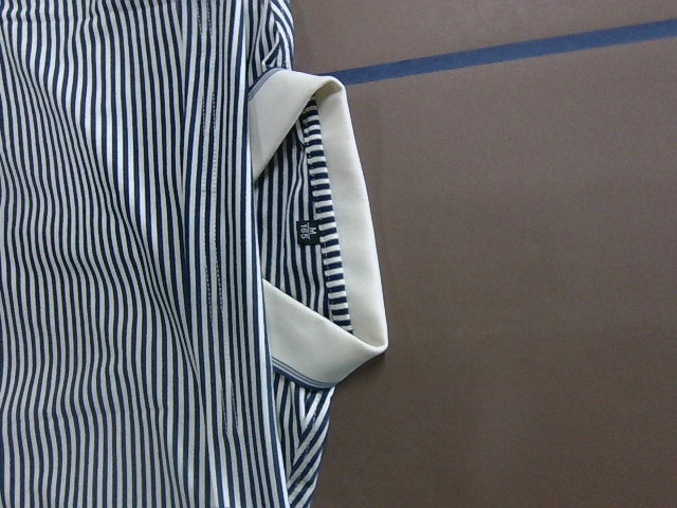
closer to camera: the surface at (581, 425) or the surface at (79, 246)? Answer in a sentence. Pretty sure it's the surface at (581, 425).
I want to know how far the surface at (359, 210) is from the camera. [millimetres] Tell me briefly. Around 282 mm.
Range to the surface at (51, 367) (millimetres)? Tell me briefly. Somewhere near 311 mm.
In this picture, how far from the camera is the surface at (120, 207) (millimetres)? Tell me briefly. 302 mm.
